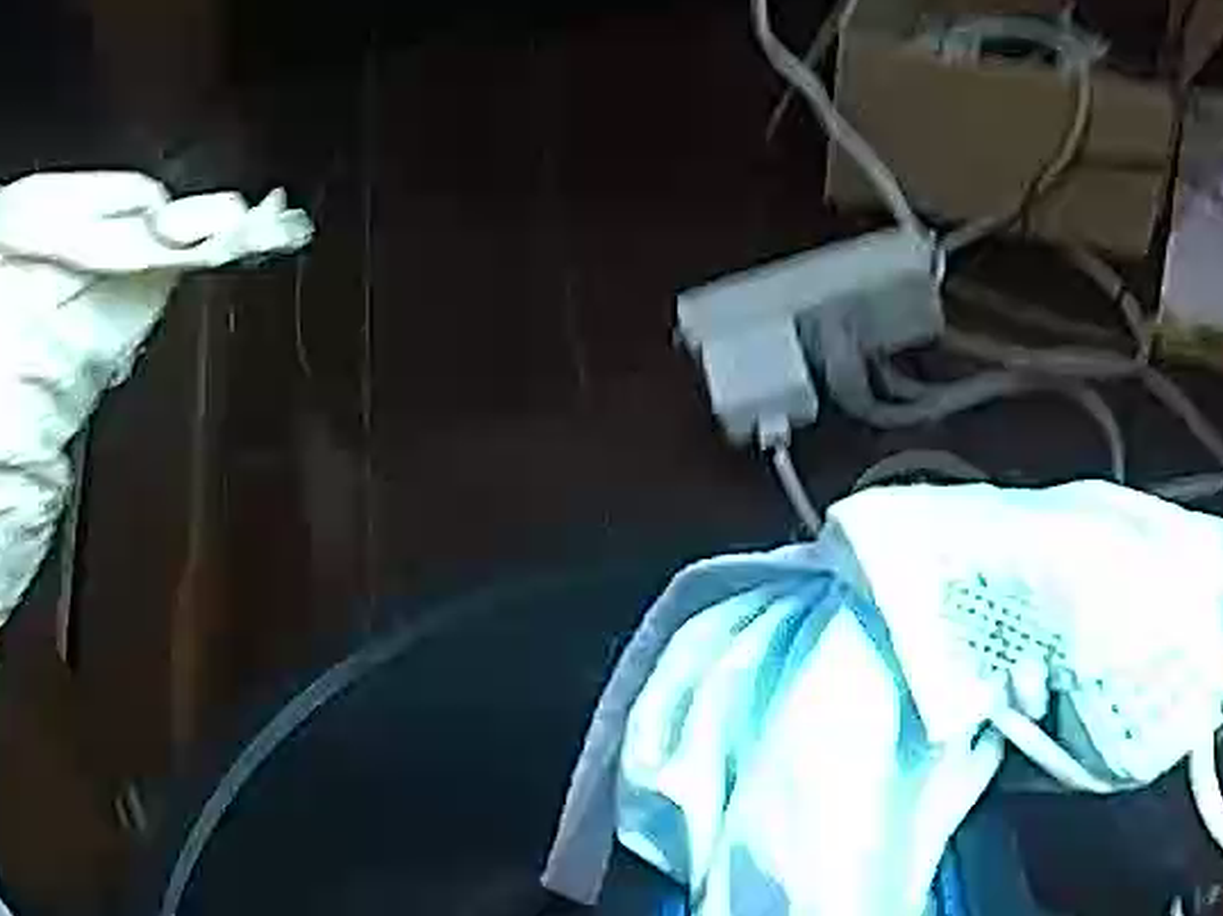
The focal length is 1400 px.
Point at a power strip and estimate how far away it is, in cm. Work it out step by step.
Pixel: (764, 328)
Edge pixels: (706, 377), (939, 293)
Size in pixels = √((939 − 706)² + (377 − 293)²) = 248 px
Actual size ≈ 12.8 cm
Depth = focal length × actual size / size in pixels = 1400 × 12.8 / 248 = 72.3 cm
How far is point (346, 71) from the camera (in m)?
0.948
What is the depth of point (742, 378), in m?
0.674
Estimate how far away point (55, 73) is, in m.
0.677
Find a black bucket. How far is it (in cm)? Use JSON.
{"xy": [348, 860], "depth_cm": 35.3}
